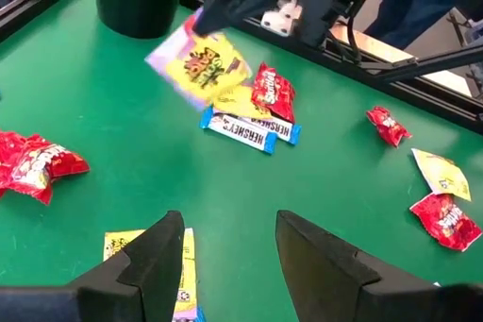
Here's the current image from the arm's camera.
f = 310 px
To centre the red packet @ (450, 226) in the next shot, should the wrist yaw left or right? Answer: right
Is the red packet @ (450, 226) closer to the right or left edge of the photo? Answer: right
